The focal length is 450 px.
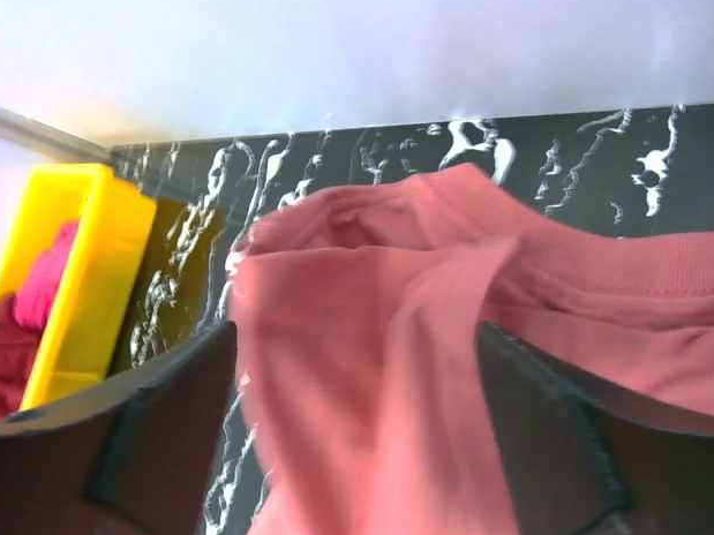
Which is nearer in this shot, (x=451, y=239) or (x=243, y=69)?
(x=451, y=239)

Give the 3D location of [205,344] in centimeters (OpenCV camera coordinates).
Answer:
(-4.1, 2.1, 12.2)

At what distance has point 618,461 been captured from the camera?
2.69 inches

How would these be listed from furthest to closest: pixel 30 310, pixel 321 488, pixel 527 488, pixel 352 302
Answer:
1. pixel 30 310
2. pixel 352 302
3. pixel 321 488
4. pixel 527 488

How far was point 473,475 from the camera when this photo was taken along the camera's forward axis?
0.513 feet

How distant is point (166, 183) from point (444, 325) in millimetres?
360

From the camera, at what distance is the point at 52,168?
0.488 metres

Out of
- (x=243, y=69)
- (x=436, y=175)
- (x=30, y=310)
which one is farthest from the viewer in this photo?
(x=30, y=310)

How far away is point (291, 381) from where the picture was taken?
0.615 ft

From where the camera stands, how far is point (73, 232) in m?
0.449

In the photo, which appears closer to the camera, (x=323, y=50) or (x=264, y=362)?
(x=264, y=362)

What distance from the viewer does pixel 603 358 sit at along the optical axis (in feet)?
0.529

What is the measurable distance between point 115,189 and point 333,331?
1.002ft

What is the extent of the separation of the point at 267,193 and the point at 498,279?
0.201 metres

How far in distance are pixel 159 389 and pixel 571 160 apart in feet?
0.593

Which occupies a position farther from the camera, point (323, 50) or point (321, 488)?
point (323, 50)

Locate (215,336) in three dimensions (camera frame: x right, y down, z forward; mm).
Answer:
(-41, 20, 131)

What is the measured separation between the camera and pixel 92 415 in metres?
0.074

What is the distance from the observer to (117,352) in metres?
0.425

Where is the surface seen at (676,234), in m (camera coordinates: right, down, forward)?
(0.115, -0.012, 0.160)

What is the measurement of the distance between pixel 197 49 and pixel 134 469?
224 mm

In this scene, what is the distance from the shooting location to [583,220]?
7.22 inches

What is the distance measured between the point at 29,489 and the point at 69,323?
387 millimetres
